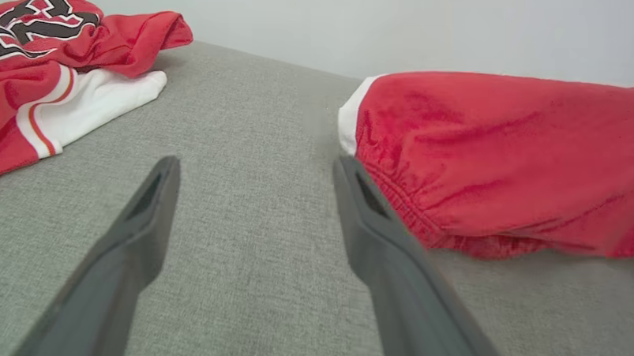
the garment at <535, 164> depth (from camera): 9.4 inches
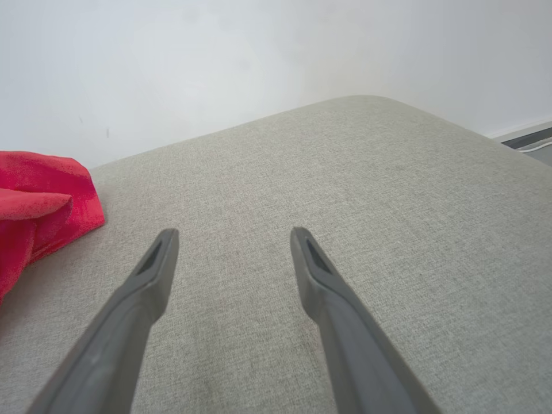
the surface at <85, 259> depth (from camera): 7.7 inches
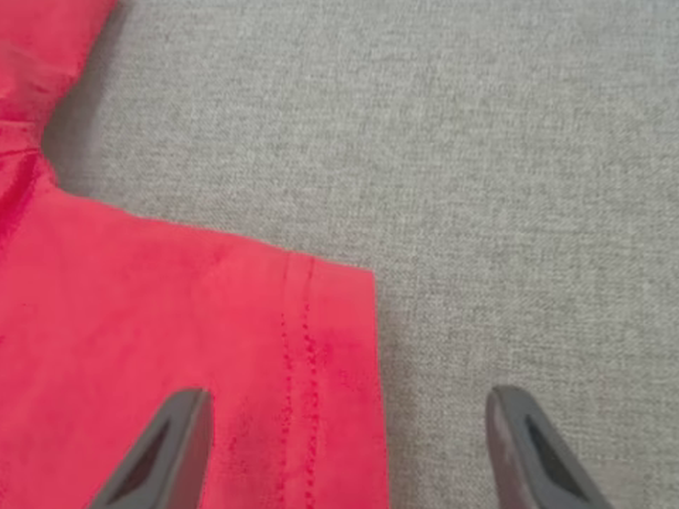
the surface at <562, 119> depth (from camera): 6.8 inches
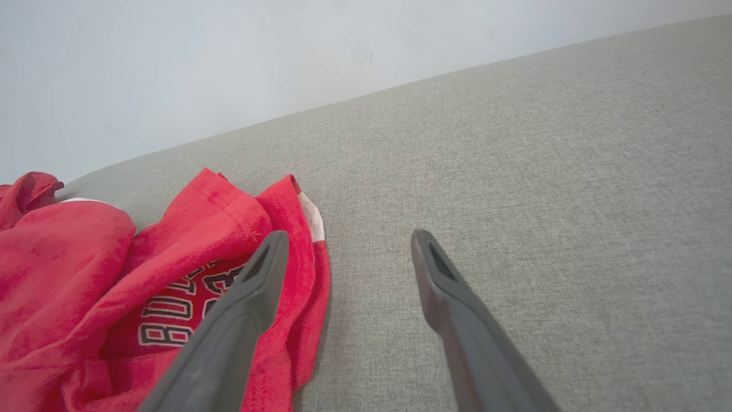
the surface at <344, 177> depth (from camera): 8.6 inches
